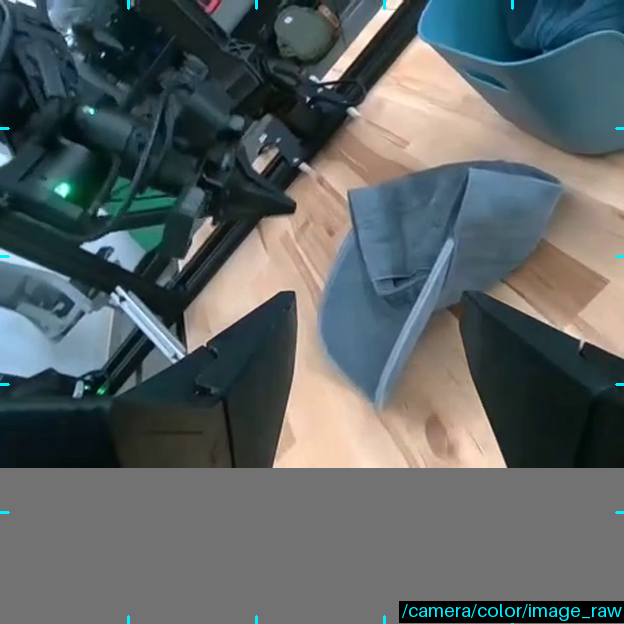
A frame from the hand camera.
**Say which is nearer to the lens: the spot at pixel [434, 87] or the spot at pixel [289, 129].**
the spot at pixel [434, 87]

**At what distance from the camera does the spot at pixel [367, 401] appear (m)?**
0.347 m

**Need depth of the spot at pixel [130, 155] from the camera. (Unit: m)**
0.366 m

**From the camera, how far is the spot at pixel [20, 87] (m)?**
0.338 m

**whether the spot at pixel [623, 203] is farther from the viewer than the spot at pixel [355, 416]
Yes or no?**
no

